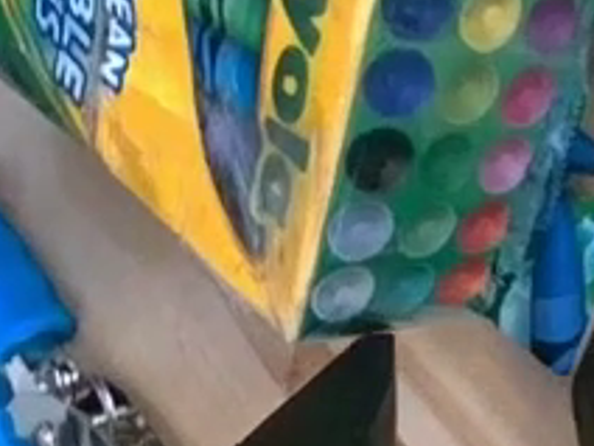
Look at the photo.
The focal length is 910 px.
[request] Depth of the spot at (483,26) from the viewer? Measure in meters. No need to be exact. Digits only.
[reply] 0.09
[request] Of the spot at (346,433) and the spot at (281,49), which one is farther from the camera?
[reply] spot at (281,49)
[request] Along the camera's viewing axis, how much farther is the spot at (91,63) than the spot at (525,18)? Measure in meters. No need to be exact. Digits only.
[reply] 0.04
